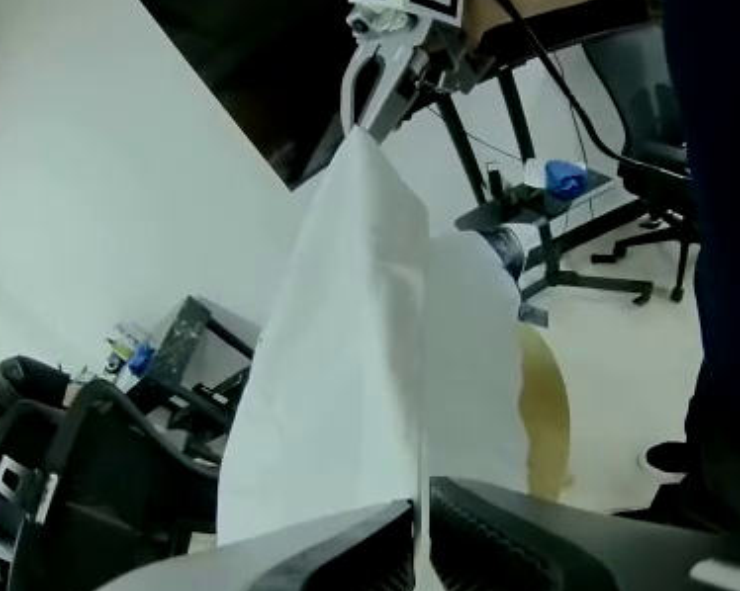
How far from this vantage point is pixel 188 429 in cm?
160.9

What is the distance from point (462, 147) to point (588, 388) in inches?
37.05

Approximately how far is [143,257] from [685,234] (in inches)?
96.50

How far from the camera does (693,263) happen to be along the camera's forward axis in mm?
892

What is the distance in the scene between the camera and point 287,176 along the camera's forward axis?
744 millimetres

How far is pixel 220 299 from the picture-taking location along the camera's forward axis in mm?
1468

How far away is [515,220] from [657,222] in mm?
1130

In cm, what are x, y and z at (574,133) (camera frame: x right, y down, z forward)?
(85.1, -74.2, 105.4)

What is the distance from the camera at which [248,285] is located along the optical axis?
143.2 cm

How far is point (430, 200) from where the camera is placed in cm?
123.7

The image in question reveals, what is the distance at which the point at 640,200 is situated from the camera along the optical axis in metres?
1.193

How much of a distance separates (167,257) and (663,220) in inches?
94.35

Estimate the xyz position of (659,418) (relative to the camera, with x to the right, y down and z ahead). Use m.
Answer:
(0.946, 0.381, 0.650)

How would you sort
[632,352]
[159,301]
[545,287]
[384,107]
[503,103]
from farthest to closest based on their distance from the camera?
[159,301], [545,287], [503,103], [632,352], [384,107]

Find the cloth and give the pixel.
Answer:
(357, 338)

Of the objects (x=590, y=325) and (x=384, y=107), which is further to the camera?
(x=590, y=325)

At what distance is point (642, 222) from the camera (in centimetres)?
121.0

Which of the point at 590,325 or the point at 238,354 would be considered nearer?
the point at 590,325
